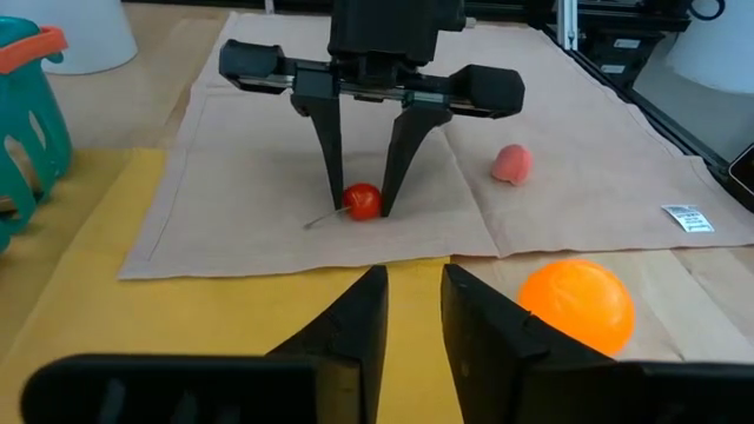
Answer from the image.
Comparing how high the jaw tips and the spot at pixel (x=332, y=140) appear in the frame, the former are lower.
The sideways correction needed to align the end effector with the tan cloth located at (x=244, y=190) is 0.108 m left.
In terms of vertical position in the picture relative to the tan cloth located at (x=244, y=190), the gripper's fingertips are further down.
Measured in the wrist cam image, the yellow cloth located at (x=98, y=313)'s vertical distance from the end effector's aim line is 0.058 m down.
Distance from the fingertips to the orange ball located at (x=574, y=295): 0.110 m.
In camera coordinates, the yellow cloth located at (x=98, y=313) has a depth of 0.194 m.
